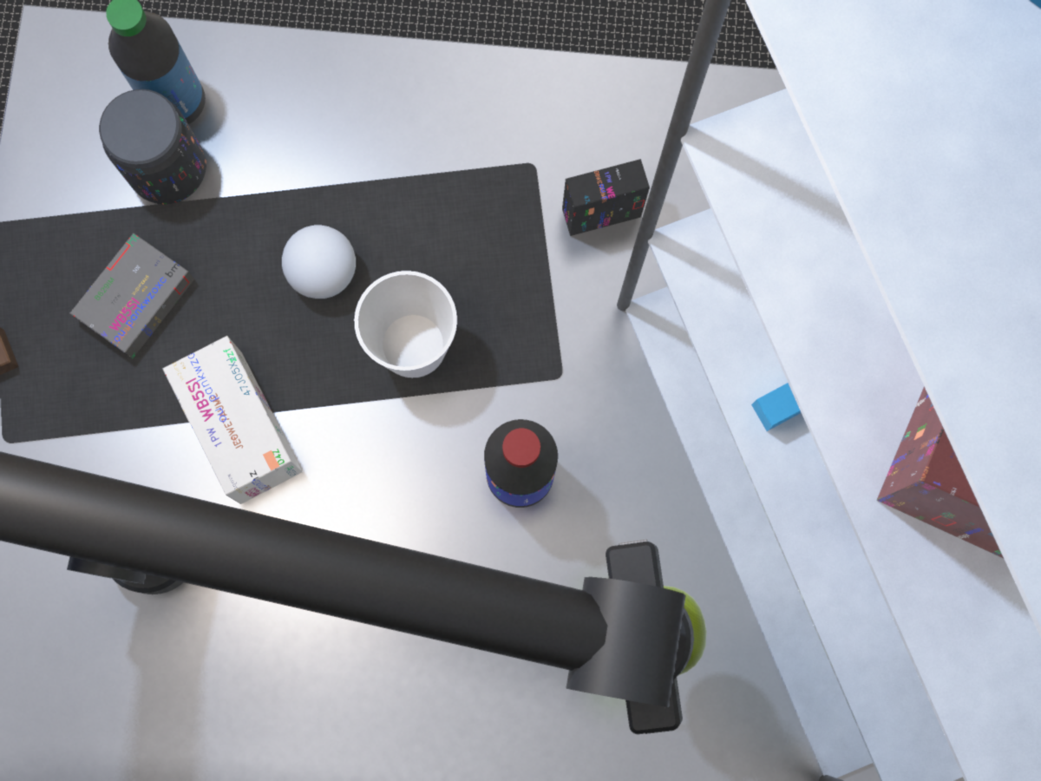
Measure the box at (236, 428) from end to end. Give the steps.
Physical size ≈ 13.5 cm
Edges: (197, 352), (267, 489)
Apparent size = √((267 − 197)² + (489 − 352)²) = 154 px
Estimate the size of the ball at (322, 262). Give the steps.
Physical size ≈ 6.5 cm
Edges: (282, 262), (355, 262)
Apparent size = 355 − 282 = 73 px
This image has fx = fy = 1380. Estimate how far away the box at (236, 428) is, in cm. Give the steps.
Depth = focal length × physical size / apparent size = 1380 × 13.5 / 154 = 121.0 cm
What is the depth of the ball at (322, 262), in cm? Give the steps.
Depth = focal length × physical size / apparent size = 1380 × 6.5 / 73 = 122.9 cm
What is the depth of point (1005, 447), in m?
0.612
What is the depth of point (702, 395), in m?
1.263
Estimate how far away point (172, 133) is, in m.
1.202
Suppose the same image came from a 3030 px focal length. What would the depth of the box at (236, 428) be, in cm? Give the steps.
Depth = focal length × physical size / apparent size = 3030 × 13.5 / 154 = 265.6 cm
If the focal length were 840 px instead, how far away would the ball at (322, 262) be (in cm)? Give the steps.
Depth = focal length × physical size / apparent size = 840 × 6.5 / 73 = 74.8 cm
